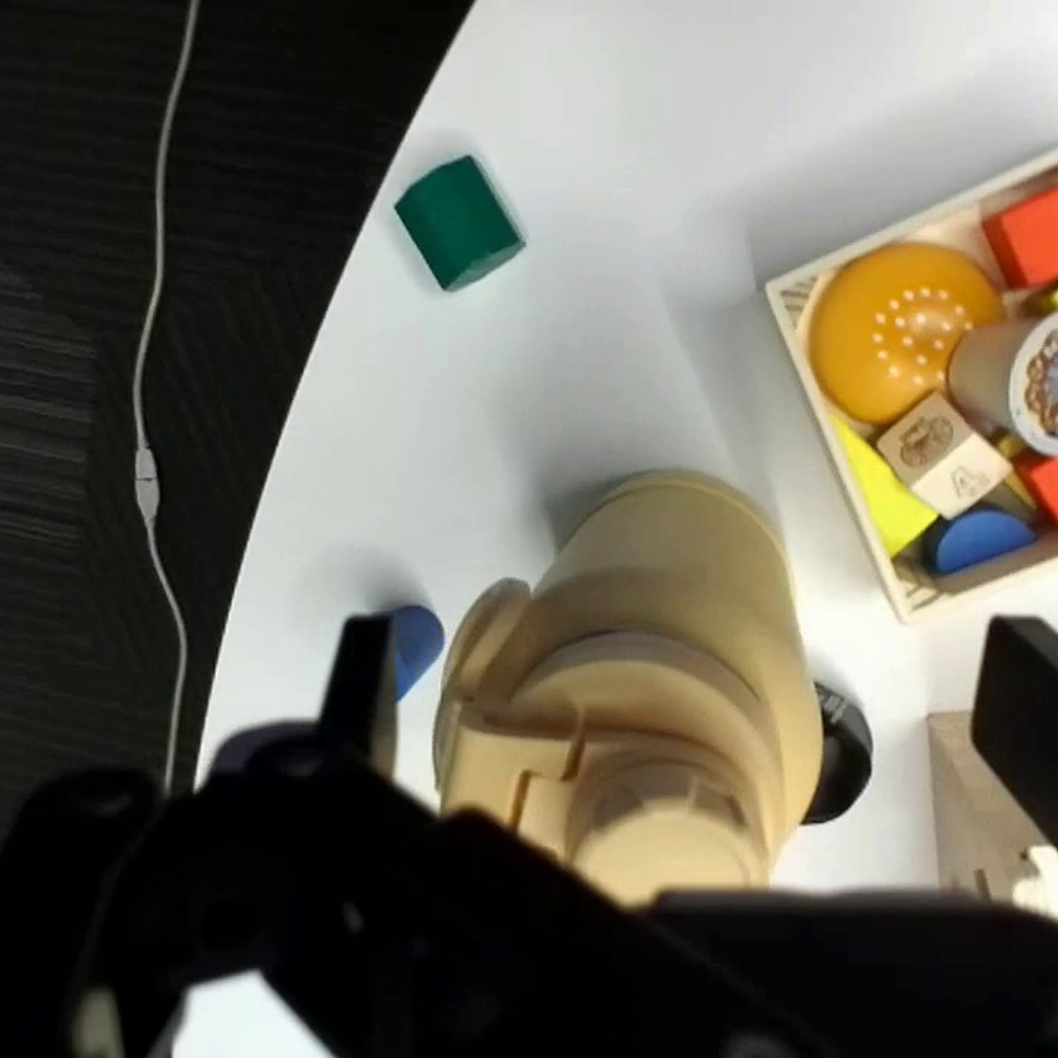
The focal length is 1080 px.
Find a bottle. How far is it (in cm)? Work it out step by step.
Pixel: (663, 603)
Edge pixels: (482, 594), (821, 767)
Size in the image = √((821 - 482)² + (767 - 594)²) = 381 px
Real size ≈ 9.3 cm
Distance = focal length · real size / size in the image = 1080 · 9.3 / 381 = 26.4 cm
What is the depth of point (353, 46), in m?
1.277
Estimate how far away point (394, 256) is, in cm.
47.7
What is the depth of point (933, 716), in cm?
45.5
